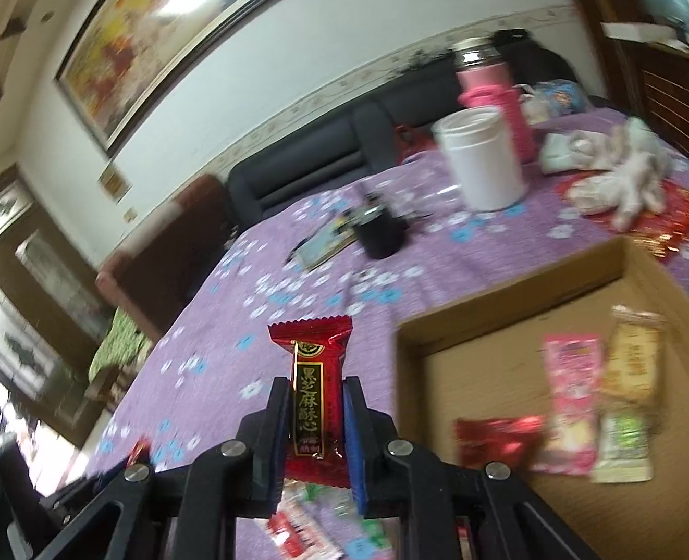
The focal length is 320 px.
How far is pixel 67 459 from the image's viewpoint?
182.4 centimetres

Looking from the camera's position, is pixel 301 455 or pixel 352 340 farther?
pixel 352 340

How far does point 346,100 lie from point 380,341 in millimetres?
1531

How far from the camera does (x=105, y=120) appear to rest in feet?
5.39

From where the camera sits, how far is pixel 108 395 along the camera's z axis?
1.53m

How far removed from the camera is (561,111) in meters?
0.76

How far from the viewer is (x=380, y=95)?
1.27 metres

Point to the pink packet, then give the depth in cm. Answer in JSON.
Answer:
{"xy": [572, 400], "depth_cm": 13.6}

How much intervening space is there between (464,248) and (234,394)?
0.29 metres

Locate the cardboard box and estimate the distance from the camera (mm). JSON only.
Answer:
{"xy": [517, 317], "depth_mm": 218}

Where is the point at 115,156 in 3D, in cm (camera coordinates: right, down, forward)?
(-169.8, -98.5, 184.9)

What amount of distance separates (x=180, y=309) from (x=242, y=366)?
1.27 metres

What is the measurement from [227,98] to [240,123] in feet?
0.57

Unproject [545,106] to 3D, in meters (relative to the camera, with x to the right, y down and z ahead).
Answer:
(0.691, -0.596, 0.809)

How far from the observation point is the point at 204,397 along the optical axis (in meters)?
0.35

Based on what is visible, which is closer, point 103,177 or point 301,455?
point 301,455

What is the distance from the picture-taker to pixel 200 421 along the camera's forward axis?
0.32 m

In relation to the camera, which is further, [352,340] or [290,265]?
[290,265]

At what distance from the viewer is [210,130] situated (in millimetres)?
1682
